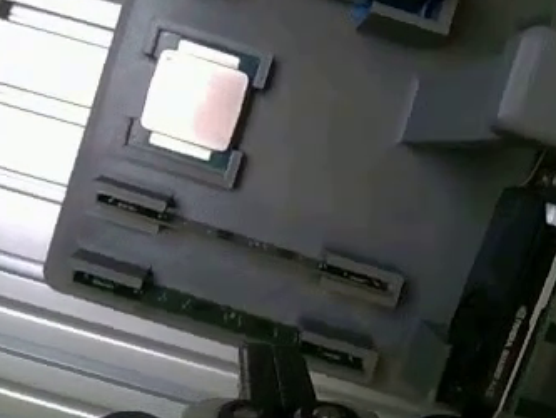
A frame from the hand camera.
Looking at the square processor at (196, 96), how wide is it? 4.3 centimeters.
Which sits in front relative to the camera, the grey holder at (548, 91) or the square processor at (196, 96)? The grey holder.
